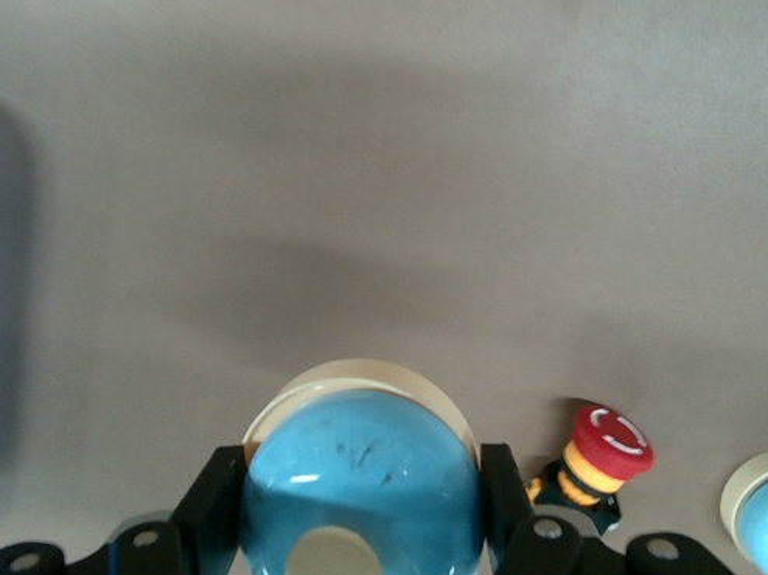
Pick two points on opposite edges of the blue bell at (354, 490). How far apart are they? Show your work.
Physical size ≈ 5.3 cm
Edges: (243, 490), (481, 490)
Apparent size = 481 - 243 = 238 px
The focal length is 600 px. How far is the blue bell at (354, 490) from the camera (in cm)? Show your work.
Distance = focal length * physical size / apparent size = 600 * 5.3 / 238 = 13.4 cm
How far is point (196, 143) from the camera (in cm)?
27.4
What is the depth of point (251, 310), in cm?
29.4
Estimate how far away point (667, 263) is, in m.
0.265
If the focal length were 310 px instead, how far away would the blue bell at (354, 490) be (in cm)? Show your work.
Distance = focal length * physical size / apparent size = 310 * 5.3 / 238 = 6.9 cm
